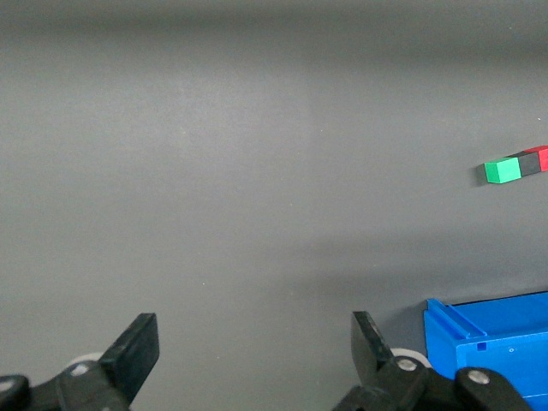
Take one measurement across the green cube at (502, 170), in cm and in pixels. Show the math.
Actual size ≈ 3.9 cm
Opposite edges: (500, 158), (505, 181)
Size in the image = sqrt((505 - 500)^2 + (181 - 158)^2) = 24 px
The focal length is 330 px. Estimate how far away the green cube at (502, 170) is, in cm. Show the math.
Depth = focal length * actual size / size in the image = 330 * 3.9 / 24 = 53.6 cm
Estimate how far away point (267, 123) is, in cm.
55.7
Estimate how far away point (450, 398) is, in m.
0.10
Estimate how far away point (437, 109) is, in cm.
55.5
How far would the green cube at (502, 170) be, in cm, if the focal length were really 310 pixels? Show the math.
Depth = focal length * actual size / size in the image = 310 * 3.9 / 24 = 50.4 cm
